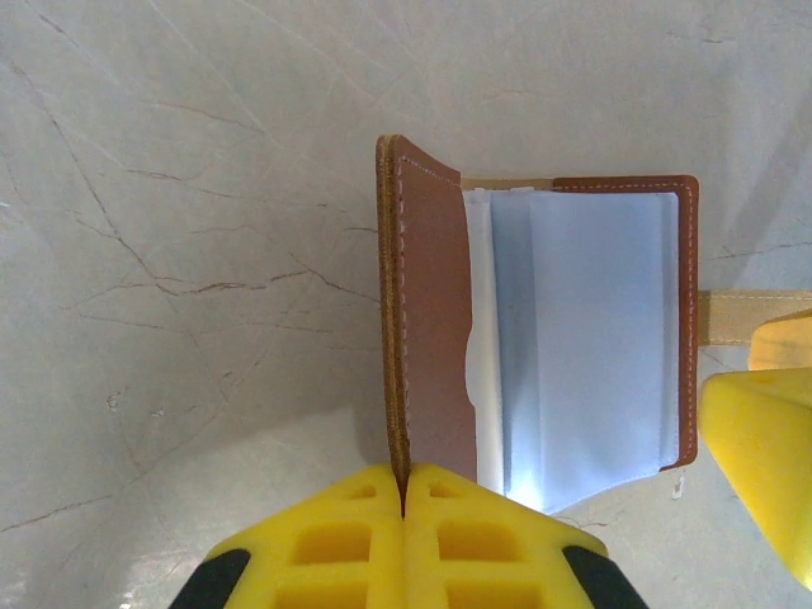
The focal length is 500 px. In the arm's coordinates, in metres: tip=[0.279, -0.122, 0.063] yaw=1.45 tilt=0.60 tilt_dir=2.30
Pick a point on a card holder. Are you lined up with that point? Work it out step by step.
Card holder: pixel (438, 317)
Where the gripper would land if it went straight down: (331, 433)
Error right in the picture ~ 0.015 m
Error up in the picture ~ 0.032 m
Picture right, in the arm's axes = (cos(yaw), sin(yaw)) = (cos(1.45), sin(1.45)) = (0.121, 0.993)
Picture up, in the arm's axes = (-sin(yaw), cos(yaw)) = (-0.993, 0.121)
Move = error right * picture right + error up * picture up = 0.015 * (0.121, 0.993) + 0.032 * (-0.993, 0.121) = (-0.030, 0.019) m
Goal = tip + move = (0.279, -0.122) + (-0.030, 0.019) = (0.249, -0.103) m
Distance to move = sqrt((-0.030)**2 + 0.019**2) = 0.036 m
Lined up (within 0.02 m)? 0.036 >= 0.02, so no
